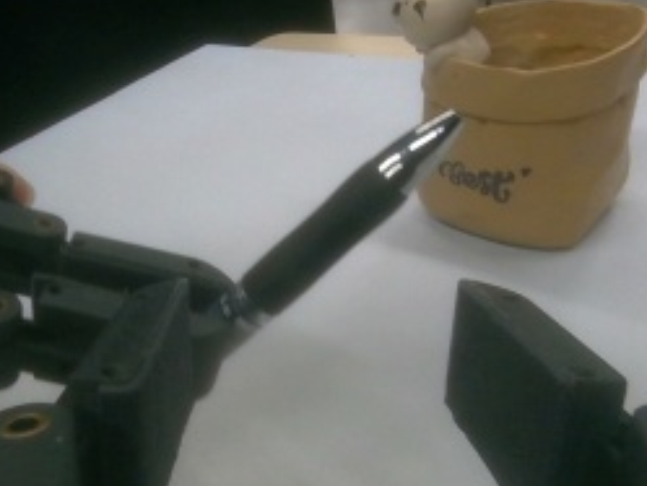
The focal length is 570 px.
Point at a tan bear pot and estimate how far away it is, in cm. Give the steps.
Pixel: (523, 185)
Endpoints: (428, 106), (627, 131)
Size in pixels = √((627 - 428)² + (131 - 106)²) = 201 px
True size ≈ 7.1 cm
Depth = focal length × true size / size in pixels = 570 × 7.1 / 201 = 20.1 cm
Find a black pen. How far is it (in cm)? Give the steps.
Pixel: (370, 196)
Endpoints: (237, 319), (456, 116)
Size in pixels = √((456 - 237)² + (319 - 116)²) = 299 px
True size ≈ 5.9 cm
Depth = focal length × true size / size in pixels = 570 × 5.9 / 299 = 11.2 cm
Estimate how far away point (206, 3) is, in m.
0.97
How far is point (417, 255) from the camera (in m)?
0.25
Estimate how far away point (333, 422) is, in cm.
19.1
